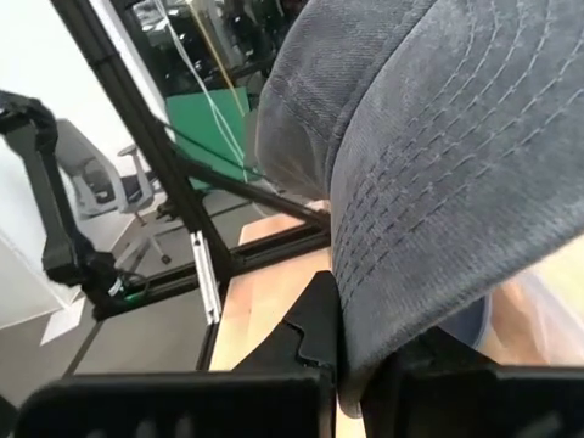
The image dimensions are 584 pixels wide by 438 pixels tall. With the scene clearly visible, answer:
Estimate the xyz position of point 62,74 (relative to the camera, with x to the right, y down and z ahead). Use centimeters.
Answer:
(-169.3, -106.5, 296.1)

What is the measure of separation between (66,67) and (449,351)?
357.3cm

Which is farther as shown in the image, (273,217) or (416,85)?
(273,217)

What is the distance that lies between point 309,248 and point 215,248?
16.6cm

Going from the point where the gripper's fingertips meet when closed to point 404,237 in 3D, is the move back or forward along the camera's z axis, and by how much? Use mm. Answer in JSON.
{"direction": "back", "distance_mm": 33}

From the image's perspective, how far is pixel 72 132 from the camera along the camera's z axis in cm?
272.8

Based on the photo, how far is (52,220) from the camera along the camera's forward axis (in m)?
0.70

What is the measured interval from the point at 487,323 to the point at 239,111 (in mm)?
3274

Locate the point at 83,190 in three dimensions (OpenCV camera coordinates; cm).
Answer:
(-152.8, -20.9, 294.3)

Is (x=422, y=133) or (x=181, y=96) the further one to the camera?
(x=181, y=96)

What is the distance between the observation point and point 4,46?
8.870 feet

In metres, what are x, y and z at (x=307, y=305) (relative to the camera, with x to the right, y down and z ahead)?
(0.003, 0.018, 0.082)

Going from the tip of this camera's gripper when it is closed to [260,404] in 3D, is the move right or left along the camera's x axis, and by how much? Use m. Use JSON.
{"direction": "left", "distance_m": 0.018}

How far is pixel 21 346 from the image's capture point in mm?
2867

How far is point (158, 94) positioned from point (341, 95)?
12.761 ft

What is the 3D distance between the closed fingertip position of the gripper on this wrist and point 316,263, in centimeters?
56.0

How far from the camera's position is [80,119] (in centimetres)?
302.8

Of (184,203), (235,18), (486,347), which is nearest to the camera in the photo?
(486,347)

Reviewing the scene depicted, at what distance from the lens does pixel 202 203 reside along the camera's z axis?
67.7 cm

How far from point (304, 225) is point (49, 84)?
2.94 meters

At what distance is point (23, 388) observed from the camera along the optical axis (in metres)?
2.40

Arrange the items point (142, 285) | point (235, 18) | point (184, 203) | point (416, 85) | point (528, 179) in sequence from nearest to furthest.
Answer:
point (528, 179), point (416, 85), point (184, 203), point (142, 285), point (235, 18)

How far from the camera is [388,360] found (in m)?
0.07

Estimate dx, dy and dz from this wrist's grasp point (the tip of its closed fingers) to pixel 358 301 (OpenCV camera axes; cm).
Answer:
(-0.2, -0.2, -2.8)

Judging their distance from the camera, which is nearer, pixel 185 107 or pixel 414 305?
pixel 414 305

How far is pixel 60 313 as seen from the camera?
121.76 inches
